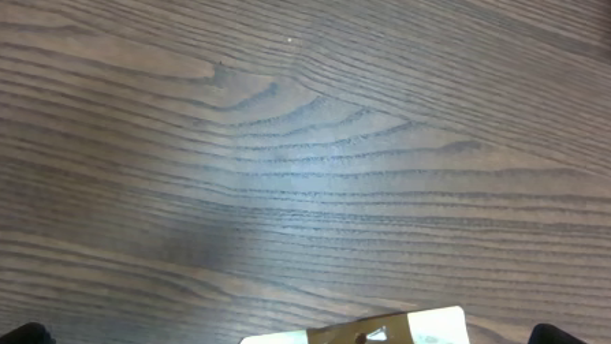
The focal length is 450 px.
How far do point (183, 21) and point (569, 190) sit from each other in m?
0.29

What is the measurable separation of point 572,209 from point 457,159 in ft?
0.33

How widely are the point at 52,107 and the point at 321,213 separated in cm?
17.1

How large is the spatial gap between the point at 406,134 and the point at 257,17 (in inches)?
4.83

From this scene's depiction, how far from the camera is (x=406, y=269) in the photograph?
299 millimetres

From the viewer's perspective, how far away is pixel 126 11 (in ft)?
0.85

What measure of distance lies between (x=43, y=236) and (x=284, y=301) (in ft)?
0.48

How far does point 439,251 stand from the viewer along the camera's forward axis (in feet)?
1.00

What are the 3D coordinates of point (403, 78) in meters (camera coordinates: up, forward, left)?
(0.062, 0.302, -0.065)

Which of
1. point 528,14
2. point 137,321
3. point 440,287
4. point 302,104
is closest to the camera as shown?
point 137,321

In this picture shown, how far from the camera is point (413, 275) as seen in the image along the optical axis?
30.1cm

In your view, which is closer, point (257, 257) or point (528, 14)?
point (257, 257)

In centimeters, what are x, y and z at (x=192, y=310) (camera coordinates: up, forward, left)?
(-8.4, 26.2, 6.9)

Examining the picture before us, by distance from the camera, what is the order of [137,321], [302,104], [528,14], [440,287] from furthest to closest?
[528,14] > [440,287] > [302,104] > [137,321]

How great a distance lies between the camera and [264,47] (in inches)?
10.98

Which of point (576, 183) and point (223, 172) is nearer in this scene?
point (223, 172)

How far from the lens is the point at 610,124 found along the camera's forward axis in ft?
1.13

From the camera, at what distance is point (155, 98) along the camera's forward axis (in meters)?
0.26

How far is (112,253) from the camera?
0.25 m

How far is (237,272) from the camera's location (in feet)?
0.89

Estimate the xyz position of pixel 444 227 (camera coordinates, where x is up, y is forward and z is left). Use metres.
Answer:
(-0.038, 0.308, -0.095)

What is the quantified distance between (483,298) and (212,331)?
18.8 cm

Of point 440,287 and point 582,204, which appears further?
point 582,204
